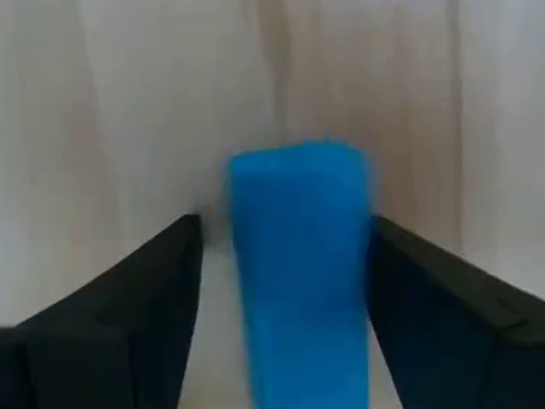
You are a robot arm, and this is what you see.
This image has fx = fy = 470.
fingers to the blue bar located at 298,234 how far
19 mm.

